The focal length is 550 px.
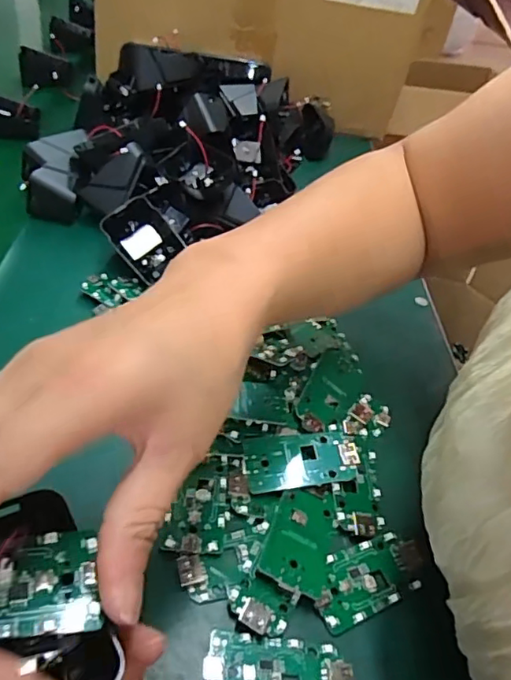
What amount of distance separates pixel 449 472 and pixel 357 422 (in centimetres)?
14.2

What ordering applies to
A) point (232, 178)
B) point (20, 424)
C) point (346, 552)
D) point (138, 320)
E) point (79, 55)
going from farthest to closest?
point (79, 55)
point (232, 178)
point (346, 552)
point (138, 320)
point (20, 424)

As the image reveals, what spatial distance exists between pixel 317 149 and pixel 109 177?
10.68 inches

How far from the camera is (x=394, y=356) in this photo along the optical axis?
0.40 m

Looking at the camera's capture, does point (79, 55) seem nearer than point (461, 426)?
No

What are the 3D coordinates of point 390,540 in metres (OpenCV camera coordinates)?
(0.070, 0.104, 0.297)

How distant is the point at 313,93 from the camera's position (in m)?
0.64

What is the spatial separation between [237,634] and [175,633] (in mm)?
28

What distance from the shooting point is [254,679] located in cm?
24.4

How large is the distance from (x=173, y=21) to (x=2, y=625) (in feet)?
2.02

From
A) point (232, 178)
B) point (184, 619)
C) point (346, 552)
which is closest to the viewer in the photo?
point (184, 619)

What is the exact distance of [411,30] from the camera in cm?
60.9

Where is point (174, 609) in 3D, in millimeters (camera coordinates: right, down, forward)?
(-38, 125, 257)

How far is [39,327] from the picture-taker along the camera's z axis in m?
0.37

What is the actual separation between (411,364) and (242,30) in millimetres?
417

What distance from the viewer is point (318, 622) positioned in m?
0.27

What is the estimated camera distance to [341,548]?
0.950 ft

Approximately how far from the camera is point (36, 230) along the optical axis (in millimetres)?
442

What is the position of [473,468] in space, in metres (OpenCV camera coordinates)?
(0.071, 0.042, 0.188)

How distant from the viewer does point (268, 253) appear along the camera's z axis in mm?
223

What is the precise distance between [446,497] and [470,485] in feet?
0.04

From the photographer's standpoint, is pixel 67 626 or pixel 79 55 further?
pixel 79 55

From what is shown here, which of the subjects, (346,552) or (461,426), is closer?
(461,426)
